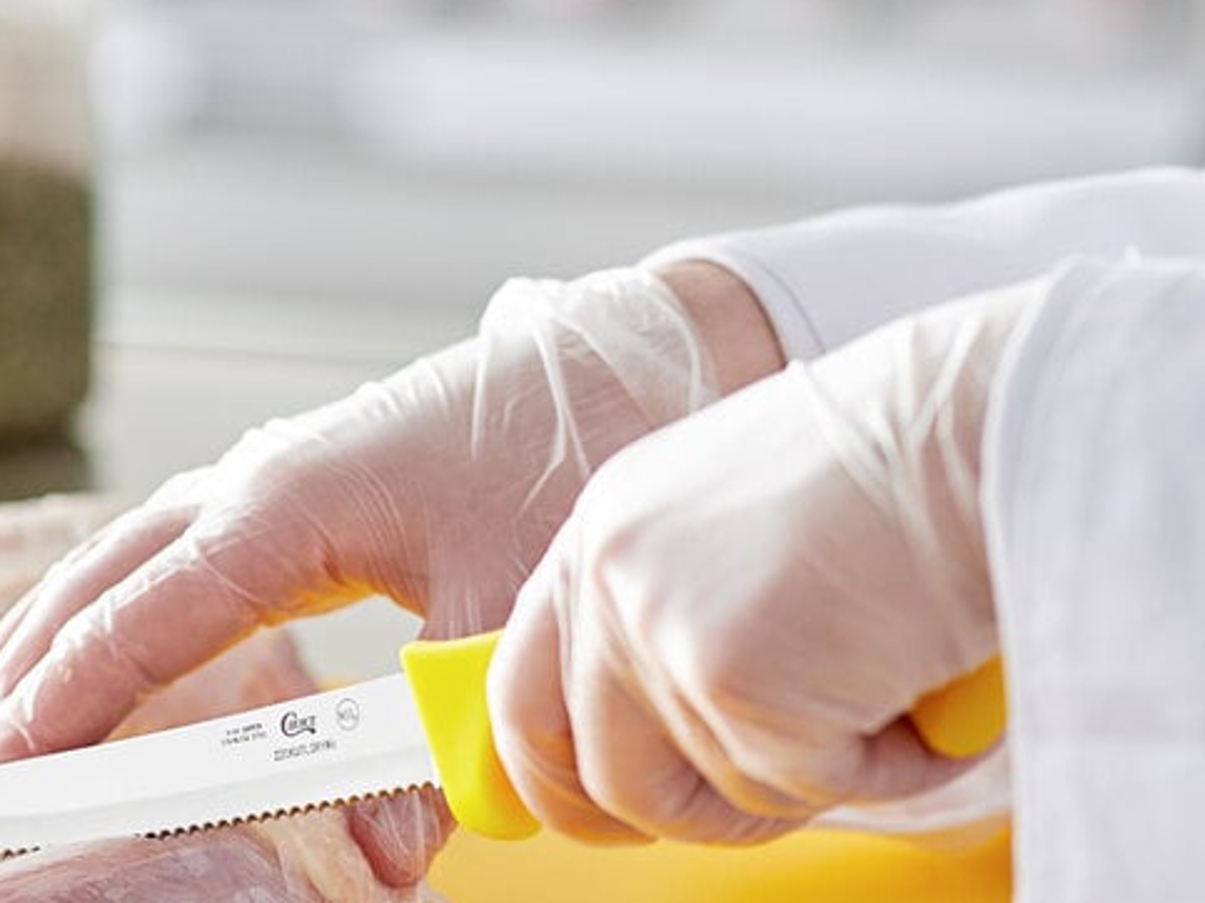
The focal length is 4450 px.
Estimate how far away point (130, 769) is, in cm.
108.6
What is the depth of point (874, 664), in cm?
90.2
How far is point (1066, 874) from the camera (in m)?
0.895
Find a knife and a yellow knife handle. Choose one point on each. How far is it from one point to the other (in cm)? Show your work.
Knife: at (293, 762), depth ≈ 106.4 cm
Yellow knife handle: at (490, 784), depth ≈ 100.0 cm
Gap across the image ≈ 4.7 cm
Depth gap = 106.4 − 100.0 = 6.4 cm
Distance = √(gap across the image² + depth gap²) = √(4.7² + 6.4²) = 7.9 cm
